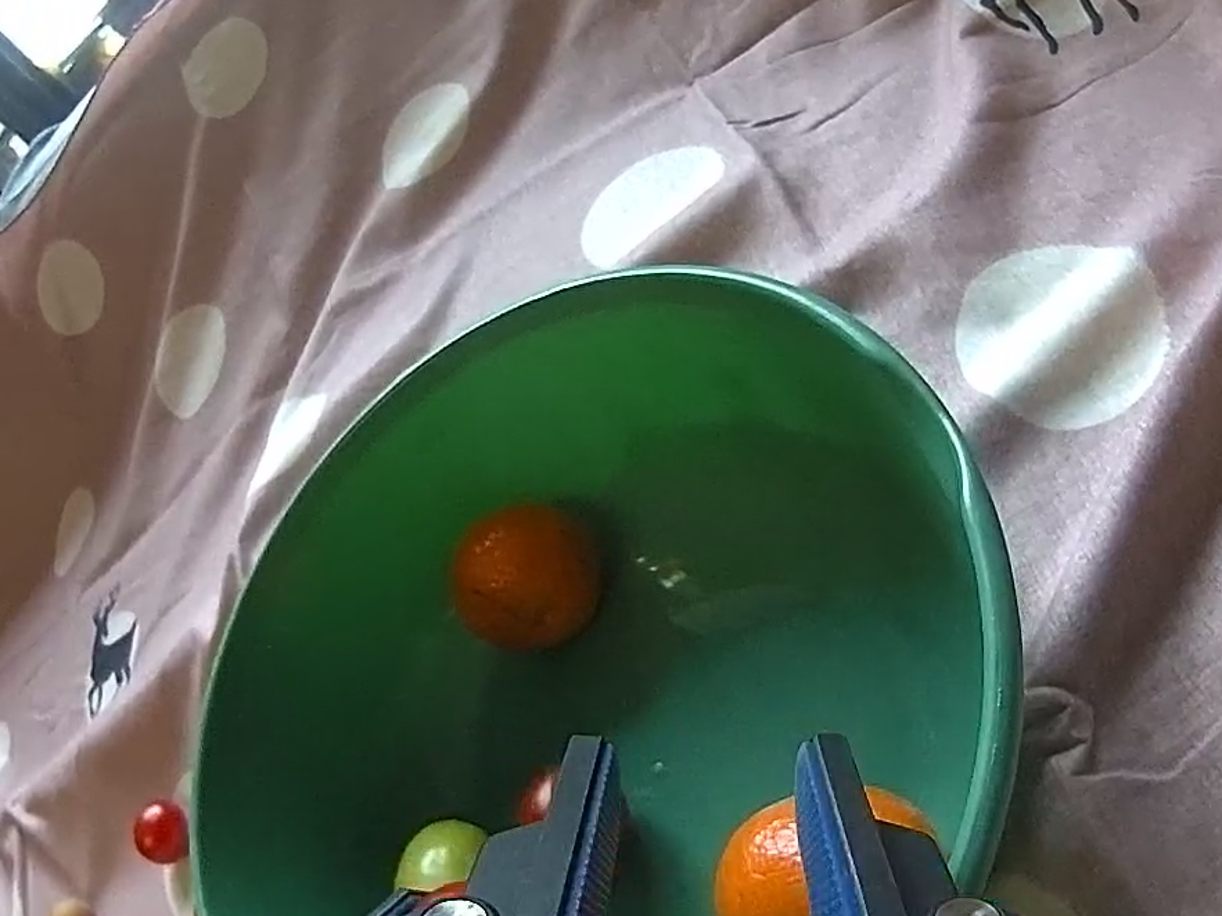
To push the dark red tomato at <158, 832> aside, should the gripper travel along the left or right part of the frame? left
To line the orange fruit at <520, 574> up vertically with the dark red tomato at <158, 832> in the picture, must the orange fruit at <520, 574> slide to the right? no
